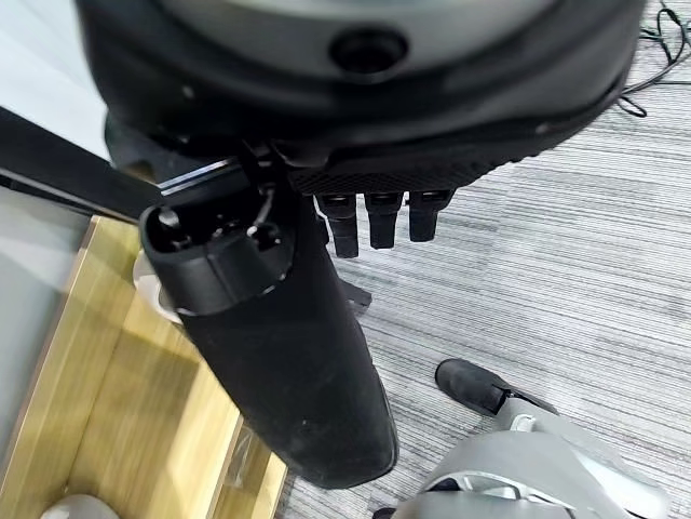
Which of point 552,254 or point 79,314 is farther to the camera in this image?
point 552,254

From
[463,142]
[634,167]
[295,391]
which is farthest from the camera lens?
[634,167]

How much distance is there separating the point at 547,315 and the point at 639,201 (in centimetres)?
24.0

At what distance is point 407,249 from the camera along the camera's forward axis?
64.2 cm

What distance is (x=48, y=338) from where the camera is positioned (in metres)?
0.38

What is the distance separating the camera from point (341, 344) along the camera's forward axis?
71 millimetres

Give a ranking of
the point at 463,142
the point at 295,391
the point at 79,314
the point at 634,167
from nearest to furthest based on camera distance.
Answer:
the point at 463,142 → the point at 295,391 → the point at 79,314 → the point at 634,167

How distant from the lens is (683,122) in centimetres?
54.0

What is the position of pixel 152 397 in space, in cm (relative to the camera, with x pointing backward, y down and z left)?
(-40.6, 15.7, 23.7)

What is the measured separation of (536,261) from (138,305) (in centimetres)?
62.8

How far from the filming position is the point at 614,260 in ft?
1.76

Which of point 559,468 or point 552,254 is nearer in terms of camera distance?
point 559,468

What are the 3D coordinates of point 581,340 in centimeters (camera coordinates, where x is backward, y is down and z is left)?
(-52.8, 11.2, -38.3)

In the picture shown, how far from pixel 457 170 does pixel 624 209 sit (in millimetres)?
666

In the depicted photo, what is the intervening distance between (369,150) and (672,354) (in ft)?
2.22

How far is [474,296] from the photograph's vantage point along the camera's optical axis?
586 mm

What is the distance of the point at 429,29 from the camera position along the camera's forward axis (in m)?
0.04

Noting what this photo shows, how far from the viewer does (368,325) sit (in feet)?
2.07

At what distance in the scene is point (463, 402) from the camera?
1.764 feet

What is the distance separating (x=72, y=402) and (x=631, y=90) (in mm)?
995

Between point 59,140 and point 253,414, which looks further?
point 59,140

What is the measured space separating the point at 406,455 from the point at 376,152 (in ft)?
2.04

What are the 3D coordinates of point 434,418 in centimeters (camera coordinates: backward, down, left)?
(-56.3, 25.5, -15.5)
